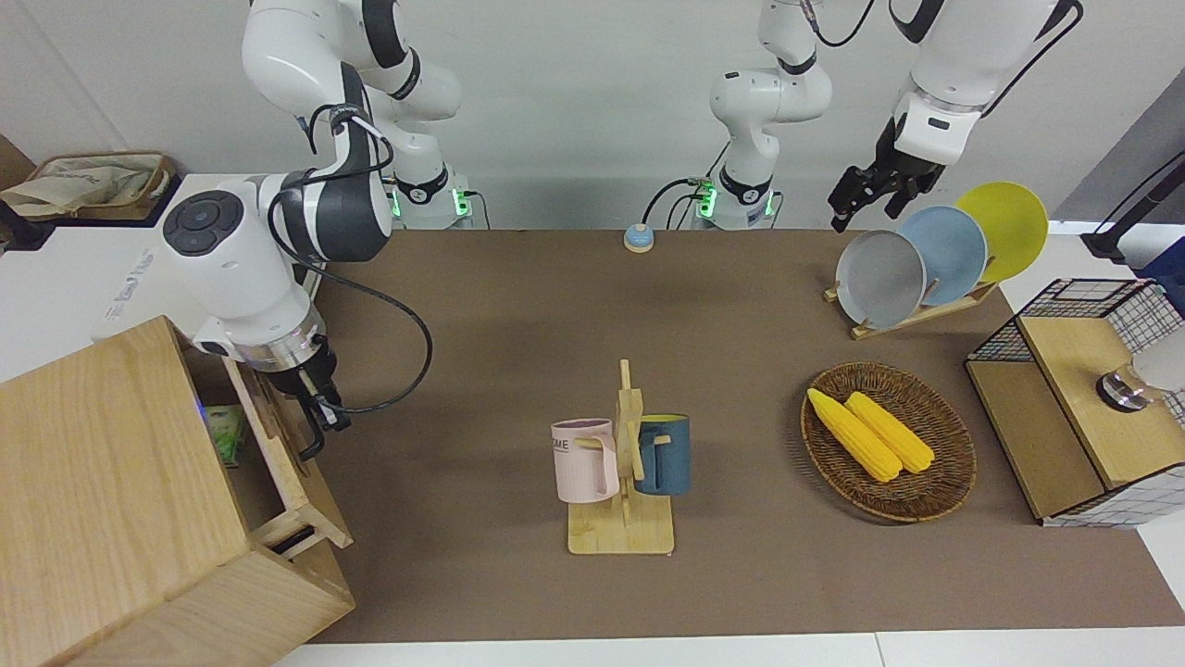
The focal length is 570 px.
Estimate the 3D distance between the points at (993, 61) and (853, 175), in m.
0.18
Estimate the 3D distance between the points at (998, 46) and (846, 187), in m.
0.21
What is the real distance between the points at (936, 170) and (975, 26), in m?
0.23
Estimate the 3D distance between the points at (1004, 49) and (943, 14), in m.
0.07
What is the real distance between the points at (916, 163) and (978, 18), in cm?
16.5
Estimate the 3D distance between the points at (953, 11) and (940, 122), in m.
0.10
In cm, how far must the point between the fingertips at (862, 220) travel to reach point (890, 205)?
4.5
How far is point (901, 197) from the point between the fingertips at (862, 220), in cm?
5.6
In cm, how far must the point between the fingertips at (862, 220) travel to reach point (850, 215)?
6.1
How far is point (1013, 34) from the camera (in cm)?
53.5
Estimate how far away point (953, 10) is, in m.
0.56
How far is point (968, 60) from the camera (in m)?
0.56
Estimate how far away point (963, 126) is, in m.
0.60
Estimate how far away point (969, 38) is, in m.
0.55
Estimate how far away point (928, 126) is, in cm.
60.4
